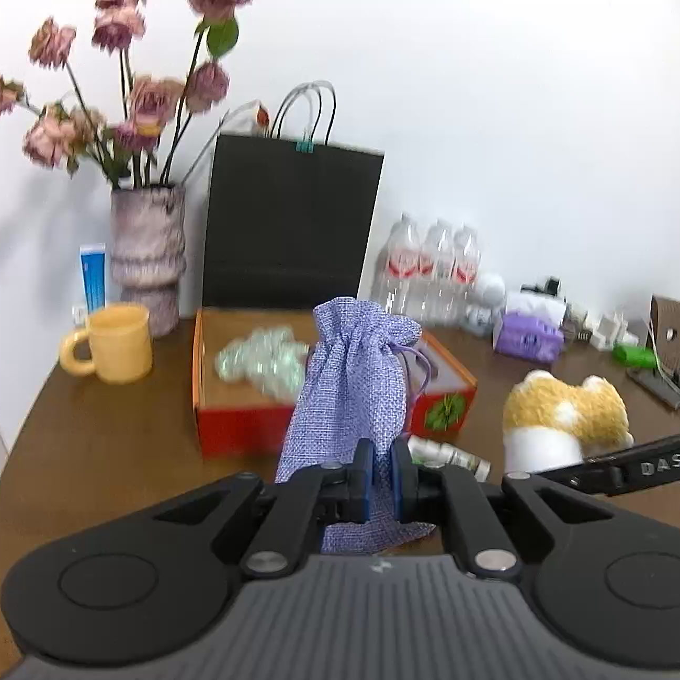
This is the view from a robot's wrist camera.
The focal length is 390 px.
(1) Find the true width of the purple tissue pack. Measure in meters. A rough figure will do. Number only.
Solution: 0.09
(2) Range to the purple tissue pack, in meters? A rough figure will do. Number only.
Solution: 0.75
